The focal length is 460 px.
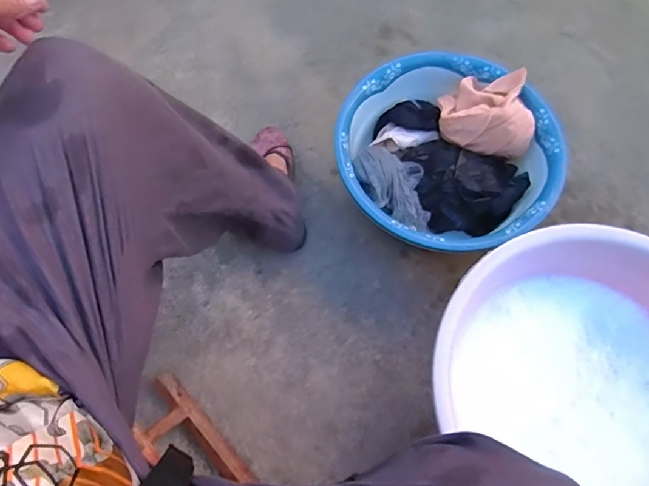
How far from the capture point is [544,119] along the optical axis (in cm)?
79.3

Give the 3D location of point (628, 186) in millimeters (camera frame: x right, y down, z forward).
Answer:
(593, -110, 892)

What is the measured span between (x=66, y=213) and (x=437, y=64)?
690 mm

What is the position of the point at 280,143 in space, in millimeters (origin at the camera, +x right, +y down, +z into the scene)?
(-84, -189, 871)

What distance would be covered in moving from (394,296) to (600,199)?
17.56 inches

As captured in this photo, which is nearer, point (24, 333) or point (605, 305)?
point (24, 333)

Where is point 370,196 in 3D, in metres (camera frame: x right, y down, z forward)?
(0.077, -0.078, 0.776)

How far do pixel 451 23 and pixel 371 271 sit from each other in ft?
2.051

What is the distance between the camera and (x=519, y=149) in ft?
2.714

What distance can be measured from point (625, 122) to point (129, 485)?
1075mm

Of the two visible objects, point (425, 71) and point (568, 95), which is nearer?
point (425, 71)

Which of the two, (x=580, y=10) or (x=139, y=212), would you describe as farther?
(x=580, y=10)

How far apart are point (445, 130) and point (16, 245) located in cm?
68.4

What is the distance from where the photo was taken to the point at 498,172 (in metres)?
0.816

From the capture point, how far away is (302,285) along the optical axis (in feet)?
2.704

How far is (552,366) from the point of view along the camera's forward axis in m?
0.722

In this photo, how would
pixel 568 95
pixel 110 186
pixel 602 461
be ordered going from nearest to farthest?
pixel 110 186 → pixel 602 461 → pixel 568 95

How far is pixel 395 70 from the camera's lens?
839 millimetres

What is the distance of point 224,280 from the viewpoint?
2.752 feet

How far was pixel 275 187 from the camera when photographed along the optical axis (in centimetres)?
73.0

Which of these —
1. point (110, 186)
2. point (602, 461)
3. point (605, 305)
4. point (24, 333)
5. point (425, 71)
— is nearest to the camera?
point (24, 333)

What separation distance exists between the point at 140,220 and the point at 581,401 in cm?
68.3

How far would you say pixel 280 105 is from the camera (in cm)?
97.4
